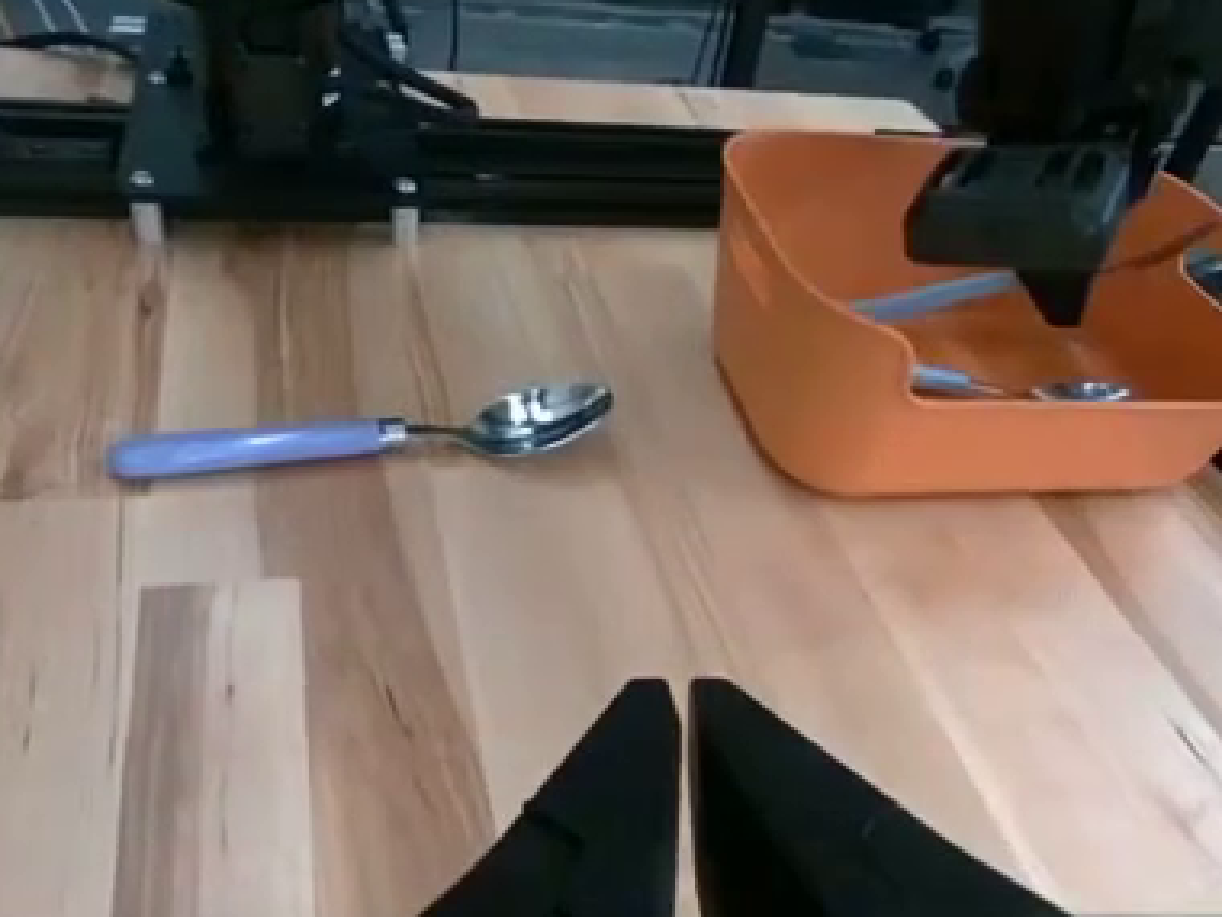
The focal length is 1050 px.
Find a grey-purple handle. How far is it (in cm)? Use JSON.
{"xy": [184, 452], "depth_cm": 33.0}
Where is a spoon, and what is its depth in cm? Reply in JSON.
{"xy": [535, 419], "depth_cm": 35.9}
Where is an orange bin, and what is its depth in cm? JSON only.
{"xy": [818, 188], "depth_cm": 40.9}
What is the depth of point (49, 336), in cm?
37.4
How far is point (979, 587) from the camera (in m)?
0.35
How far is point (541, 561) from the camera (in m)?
0.33
